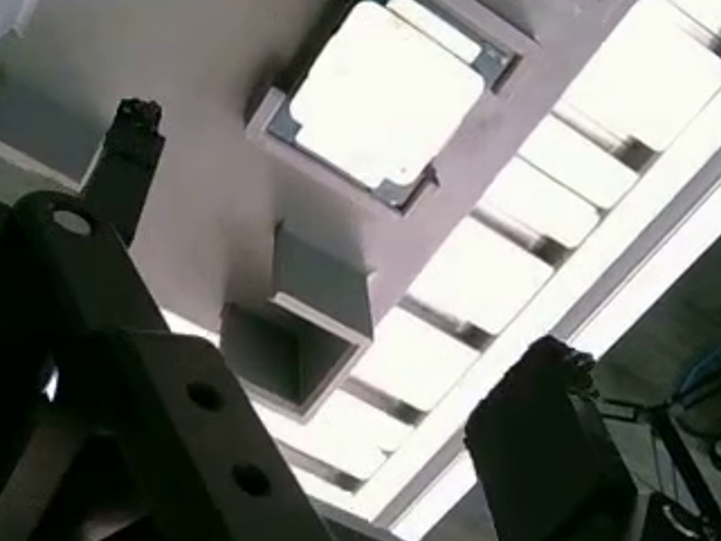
Question: What depth does the camera see the cpu near <382, 93> at in cm? No need to be exact. Leave out the unit.
Answer: 25

Question: Find the distance between the cpu near <382, 93> and the surface at <59, 86>. [cm] No need to be exact. Leave out the unit.
Answer: 9

Question: Check whether the distance from the camera to the surface at <3, 324> exceeds 20 centimetres.
Answer: No.

Question: Tell me how far into the scene the surface at <502, 126> sits, measured from the camera. [cm] No need to be exact. Leave out the unit.
Answer: 27

Question: Give me the range from the camera to the surface at <461, 12>. [cm] No need to be exact. Leave out the unit.
Answer: 24

